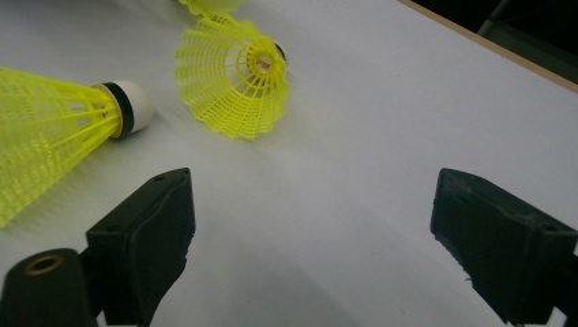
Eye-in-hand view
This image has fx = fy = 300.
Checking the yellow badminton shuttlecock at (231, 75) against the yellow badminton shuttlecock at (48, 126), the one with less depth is the yellow badminton shuttlecock at (48, 126).
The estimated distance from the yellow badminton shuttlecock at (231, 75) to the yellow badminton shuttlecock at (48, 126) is 4.1 inches.
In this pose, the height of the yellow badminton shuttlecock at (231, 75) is 1.8 inches.
